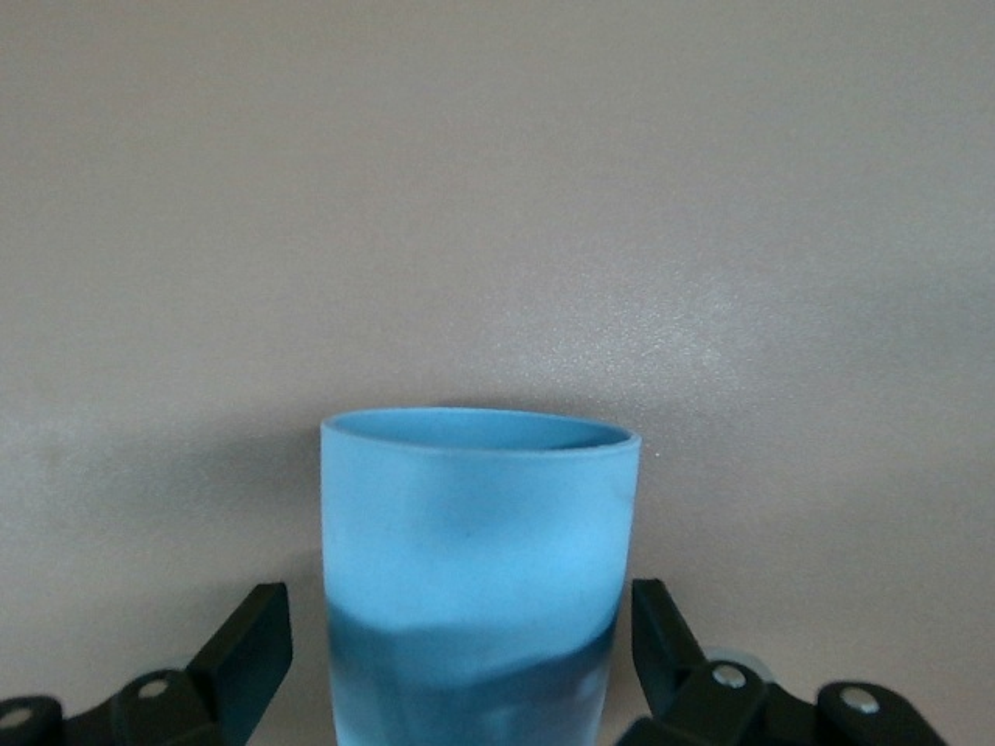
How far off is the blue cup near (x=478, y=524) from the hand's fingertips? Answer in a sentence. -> That's about 2.1 inches.
